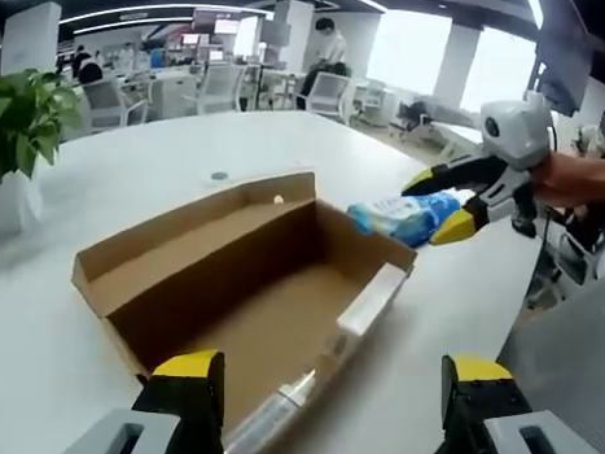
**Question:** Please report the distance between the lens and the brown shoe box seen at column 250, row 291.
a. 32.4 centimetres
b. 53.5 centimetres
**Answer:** a

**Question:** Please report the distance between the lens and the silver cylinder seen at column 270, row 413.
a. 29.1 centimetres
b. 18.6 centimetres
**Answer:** b

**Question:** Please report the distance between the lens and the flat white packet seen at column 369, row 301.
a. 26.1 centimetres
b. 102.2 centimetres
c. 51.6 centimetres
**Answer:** a

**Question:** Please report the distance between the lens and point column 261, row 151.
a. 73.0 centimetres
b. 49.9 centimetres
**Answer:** a

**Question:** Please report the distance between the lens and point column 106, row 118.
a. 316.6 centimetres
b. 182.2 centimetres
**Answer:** b

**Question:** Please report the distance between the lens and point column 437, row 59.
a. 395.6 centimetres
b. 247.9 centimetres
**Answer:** a

